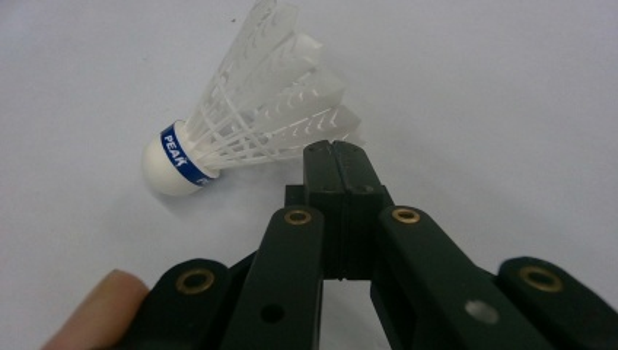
Pixel column 360, row 172 lies at roughly 3.6 inches from the camera.
As for the feather skirt located at column 277, row 110 and pixel column 32, row 61, the farther away is pixel column 32, row 61.
The estimated depth of pixel column 561, row 264 from the camera is 4.9 inches.
The depth of pixel column 478, row 190 is 5.3 inches.
For pixel column 88, row 280 versus pixel column 389, row 261, closer to the camera is pixel column 389, row 261.
The direct distance between the feather skirt located at column 277, row 110 and pixel column 561, row 264 works out to 4.9 inches.
The estimated depth of pixel column 505, row 231 from the camera is 5.0 inches.
